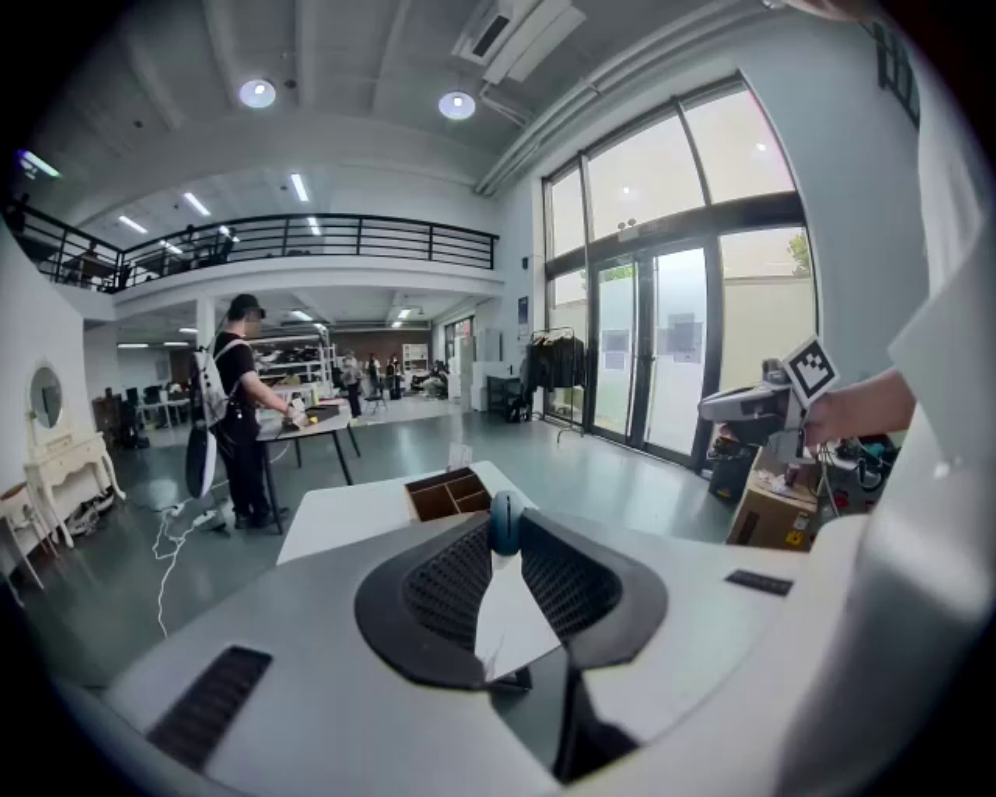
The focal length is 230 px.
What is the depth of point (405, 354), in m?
6.289
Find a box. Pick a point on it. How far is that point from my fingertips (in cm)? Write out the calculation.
Where the fingertips would meet: at (517, 504), depth ≈ 11.0 cm
Box: at (450, 494), depth ≈ 55.9 cm
Ahead = object depth - fingertip depth = 55.9 - 11.0 = 44.9 cm
Right of the fingertips ≈ -13.5 cm
Down from the fingertips ≈ 19.4 cm
Straight-line distance = sqrt(ahead^2 + right^2 + down^2) = sqrt(44.9^2 + (-13.5)^2 + 19.4^2) = 50.7 cm
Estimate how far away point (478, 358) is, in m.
4.830
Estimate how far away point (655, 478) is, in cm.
205.1
